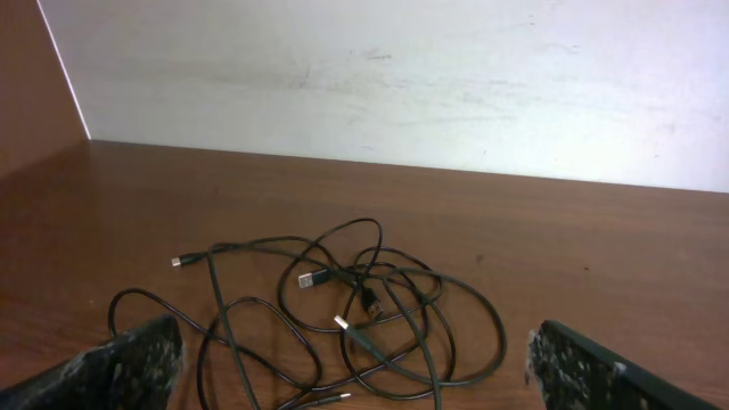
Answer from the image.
Question: Estimate depth: the white wall located at 398,68. Roughly is fine. Use a full sentence.
Answer: The distance between the lens and the white wall located at 398,68 is 56 centimeters.

Question: what depth is the spot at 504,134 at
Roughly is fine. Use a full sentence.
Answer: Judging by eye, the spot at 504,134 is 59 centimeters from the camera.

Question: Guess how far the spot at 24,165 is from the lens. Roughly is fine. Use a full sentence.
Answer: Relative to the camera, the spot at 24,165 sits at a depth of 56 centimeters.

Question: Distance of the spot at 504,134 relative to the white wall located at 398,68? Roughly is fine. Use a full sentence.
Answer: Measured point to point, the white wall located at 398,68 and the spot at 504,134 are 20 centimeters apart.

Question: Find the depth of the spot at 244,141. Roughly is fine. Use a full sentence.
Answer: The camera sees the spot at 244,141 at a depth of 64 centimeters.

Question: Can you see whether the spot at 267,385 or the spot at 96,207 is farther from the camera? Use a full sentence.
Answer: Between the spot at 267,385 and the spot at 96,207, the one lying at greater depth is the spot at 96,207.

Question: The spot at 445,187 — depth? Roughly is fine. Use a full sentence.
Answer: The spot at 445,187 lies at roughly 56 centimeters from the camera.

